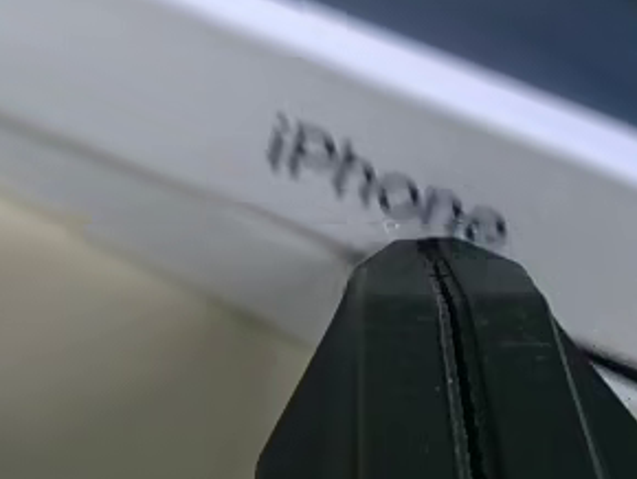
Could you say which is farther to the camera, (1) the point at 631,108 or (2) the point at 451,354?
(1) the point at 631,108

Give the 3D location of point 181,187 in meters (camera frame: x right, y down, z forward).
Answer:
(-0.016, -0.006, 0.103)

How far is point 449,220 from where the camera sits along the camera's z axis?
0.095 m

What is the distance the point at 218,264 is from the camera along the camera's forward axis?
0.111 m

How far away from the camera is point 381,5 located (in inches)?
3.78

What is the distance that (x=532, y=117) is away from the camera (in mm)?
88

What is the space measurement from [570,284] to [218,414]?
4.5 cm

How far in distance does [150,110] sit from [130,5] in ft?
0.041

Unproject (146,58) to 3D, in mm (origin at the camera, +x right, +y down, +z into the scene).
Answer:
(-19, -20, 93)

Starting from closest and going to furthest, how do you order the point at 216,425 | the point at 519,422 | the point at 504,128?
the point at 519,422 < the point at 504,128 < the point at 216,425

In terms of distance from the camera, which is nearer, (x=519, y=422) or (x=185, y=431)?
(x=519, y=422)

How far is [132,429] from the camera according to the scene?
103 millimetres

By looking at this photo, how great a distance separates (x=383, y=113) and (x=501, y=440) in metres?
0.039

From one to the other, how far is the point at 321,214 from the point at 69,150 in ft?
0.107

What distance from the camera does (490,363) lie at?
0.223ft

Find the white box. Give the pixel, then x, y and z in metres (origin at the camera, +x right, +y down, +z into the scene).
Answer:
(128, 113), at (-0.022, -0.014, 0.099)

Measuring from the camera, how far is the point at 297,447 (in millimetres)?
66

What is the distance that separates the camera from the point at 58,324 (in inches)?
4.27
